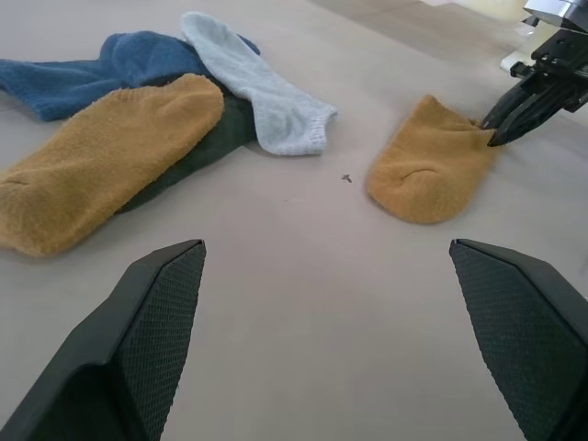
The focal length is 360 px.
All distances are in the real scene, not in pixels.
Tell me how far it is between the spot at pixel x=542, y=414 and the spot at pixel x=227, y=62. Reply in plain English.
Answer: Straight line: 0.303 meters.
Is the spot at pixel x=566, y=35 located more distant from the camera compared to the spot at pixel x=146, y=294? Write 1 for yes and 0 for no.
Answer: 1
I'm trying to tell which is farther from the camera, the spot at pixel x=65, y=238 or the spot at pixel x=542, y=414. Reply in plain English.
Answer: The spot at pixel x=65, y=238, by depth.
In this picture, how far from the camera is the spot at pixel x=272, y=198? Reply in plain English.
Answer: It's 0.236 meters away.
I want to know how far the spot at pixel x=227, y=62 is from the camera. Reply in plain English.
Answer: The camera is 0.298 meters from the spot at pixel x=227, y=62.
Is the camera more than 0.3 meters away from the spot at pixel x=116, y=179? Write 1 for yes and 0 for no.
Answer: 0
